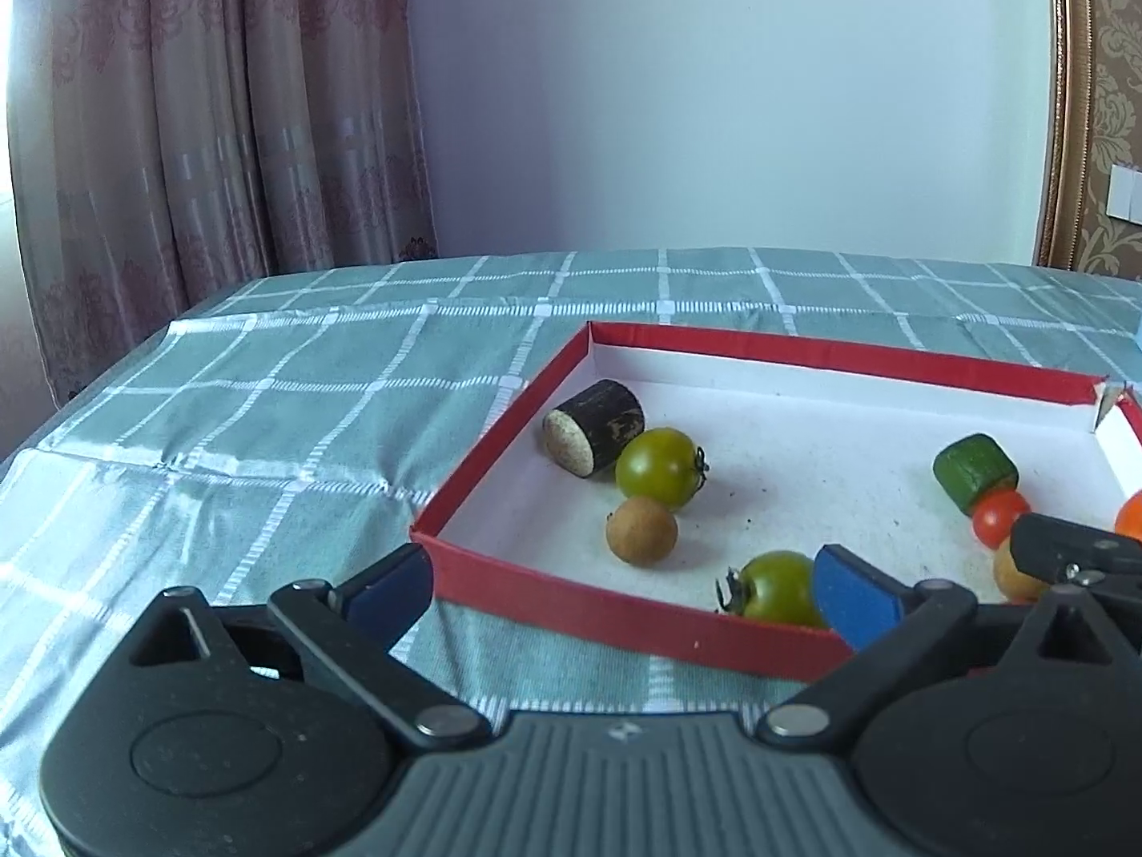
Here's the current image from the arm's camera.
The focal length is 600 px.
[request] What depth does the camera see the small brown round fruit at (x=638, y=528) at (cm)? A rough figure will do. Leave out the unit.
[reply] 21
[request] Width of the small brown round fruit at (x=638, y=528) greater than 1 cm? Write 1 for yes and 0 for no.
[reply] 1
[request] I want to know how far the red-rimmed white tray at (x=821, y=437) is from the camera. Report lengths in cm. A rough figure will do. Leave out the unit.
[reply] 29
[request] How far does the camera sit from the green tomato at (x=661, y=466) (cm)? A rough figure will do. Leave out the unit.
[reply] 23
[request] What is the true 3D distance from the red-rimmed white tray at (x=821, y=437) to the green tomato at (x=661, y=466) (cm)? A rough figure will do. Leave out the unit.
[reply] 10
